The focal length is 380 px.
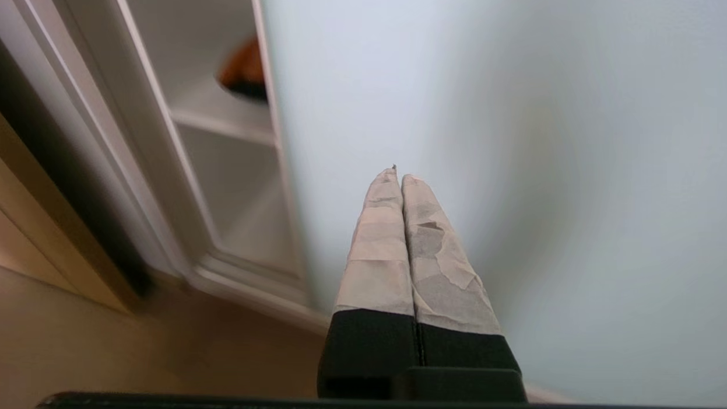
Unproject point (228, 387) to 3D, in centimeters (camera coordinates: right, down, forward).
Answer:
(-33.4, 45.5, 93.0)

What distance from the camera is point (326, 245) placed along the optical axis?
76.9 cm

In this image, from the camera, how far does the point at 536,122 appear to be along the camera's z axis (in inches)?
18.50

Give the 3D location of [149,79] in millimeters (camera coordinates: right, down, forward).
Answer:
(-424, -248, 744)

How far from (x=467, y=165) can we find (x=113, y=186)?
2.514 feet

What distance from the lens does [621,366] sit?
0.70 meters

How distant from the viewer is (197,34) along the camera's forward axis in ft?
2.66

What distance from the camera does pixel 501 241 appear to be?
61.8cm

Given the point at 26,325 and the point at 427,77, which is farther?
the point at 26,325

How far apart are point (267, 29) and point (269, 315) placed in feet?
2.62

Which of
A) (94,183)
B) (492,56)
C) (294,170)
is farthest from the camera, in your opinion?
(94,183)

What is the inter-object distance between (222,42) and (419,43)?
618 mm

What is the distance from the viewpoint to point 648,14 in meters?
0.36

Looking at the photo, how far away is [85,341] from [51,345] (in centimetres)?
9.1

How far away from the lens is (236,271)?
108.5 cm

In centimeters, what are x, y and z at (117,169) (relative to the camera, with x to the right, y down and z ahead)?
(-52.0, -7.4, 79.3)

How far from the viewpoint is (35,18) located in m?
0.60

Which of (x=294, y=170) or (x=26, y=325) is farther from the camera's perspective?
(x=26, y=325)

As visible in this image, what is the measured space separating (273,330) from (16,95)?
76.4cm

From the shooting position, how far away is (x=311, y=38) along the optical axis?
49.2 cm

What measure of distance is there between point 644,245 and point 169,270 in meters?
1.10

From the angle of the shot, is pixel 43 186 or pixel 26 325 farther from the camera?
pixel 26 325

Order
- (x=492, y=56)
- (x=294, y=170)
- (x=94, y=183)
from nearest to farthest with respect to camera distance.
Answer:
1. (x=492, y=56)
2. (x=294, y=170)
3. (x=94, y=183)
